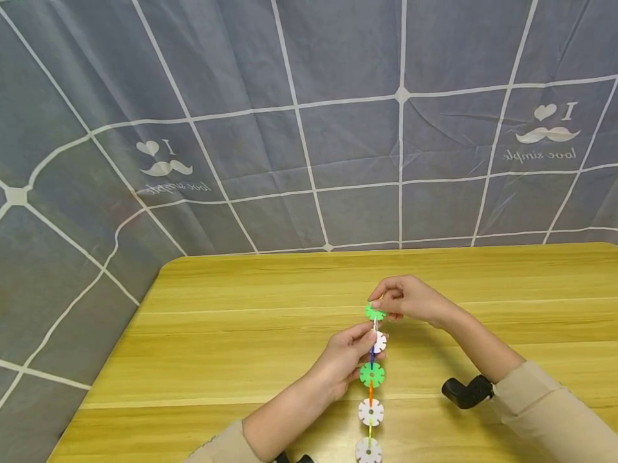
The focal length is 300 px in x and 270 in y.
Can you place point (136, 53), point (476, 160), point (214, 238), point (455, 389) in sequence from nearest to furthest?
point (455, 389) < point (136, 53) < point (476, 160) < point (214, 238)

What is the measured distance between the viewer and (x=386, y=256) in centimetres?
64.1

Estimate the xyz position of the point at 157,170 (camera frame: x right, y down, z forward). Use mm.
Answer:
(-254, -116, 545)

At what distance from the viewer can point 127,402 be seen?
1.545 ft

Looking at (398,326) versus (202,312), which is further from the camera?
(202,312)

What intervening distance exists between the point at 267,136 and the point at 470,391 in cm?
47.9

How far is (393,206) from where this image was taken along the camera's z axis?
0.574 m

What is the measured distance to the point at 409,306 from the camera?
391mm

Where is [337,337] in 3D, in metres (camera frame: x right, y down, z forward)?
(0.039, 0.159, 0.408)

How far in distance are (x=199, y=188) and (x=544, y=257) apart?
0.692 meters

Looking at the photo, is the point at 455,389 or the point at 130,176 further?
the point at 130,176

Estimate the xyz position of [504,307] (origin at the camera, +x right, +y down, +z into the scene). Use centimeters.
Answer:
(35.2, 15.2, 51.4)

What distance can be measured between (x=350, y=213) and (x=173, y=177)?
0.326 metres

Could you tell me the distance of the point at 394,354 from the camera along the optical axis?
1.551 feet

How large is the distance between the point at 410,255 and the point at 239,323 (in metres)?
0.368

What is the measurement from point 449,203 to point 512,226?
0.528 ft

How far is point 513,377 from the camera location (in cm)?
29.4

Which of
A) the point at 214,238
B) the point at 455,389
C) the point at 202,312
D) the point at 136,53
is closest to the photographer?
the point at 455,389

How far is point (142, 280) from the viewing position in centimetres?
62.7

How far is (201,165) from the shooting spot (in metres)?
0.525

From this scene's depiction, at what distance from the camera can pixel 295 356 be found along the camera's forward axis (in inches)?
19.59

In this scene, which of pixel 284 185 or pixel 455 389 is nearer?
pixel 455 389

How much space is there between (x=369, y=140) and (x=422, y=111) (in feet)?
0.302
